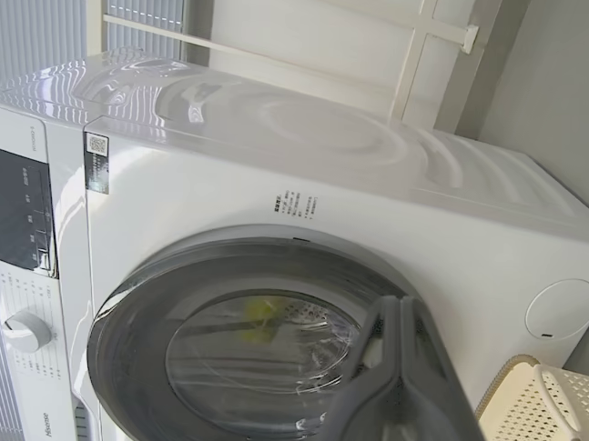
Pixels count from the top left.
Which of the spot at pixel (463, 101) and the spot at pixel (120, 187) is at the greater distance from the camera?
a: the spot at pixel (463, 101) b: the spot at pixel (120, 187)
a

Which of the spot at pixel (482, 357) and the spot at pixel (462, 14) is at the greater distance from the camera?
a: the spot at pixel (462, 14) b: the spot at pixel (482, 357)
a

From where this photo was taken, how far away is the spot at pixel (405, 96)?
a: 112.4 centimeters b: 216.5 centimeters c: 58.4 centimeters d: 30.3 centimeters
a

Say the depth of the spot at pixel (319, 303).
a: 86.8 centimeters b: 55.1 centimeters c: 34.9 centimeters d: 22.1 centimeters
b

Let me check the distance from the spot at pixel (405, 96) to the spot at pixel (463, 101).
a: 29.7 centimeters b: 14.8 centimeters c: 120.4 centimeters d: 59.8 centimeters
b

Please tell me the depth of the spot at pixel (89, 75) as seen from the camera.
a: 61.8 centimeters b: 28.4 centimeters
a

